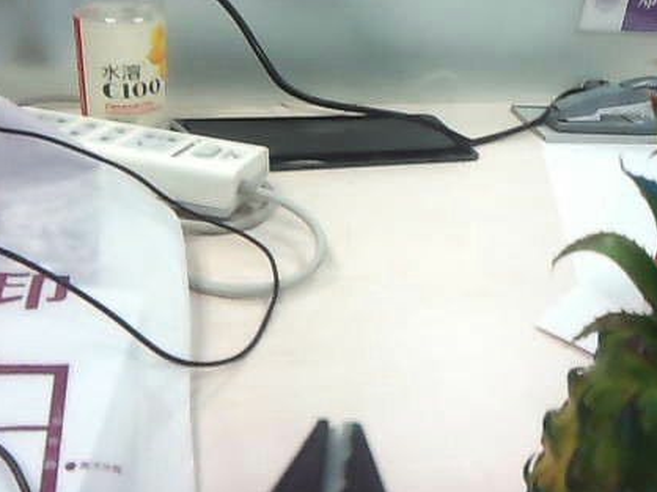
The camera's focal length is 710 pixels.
[INFO] the power strip located at (200, 170) horizontal offset from tool tip (centimetres): left: 13
[INFO] the power strip located at (200, 170) ahead of fingertips along the gripper's pointing direction (centimetres): 33
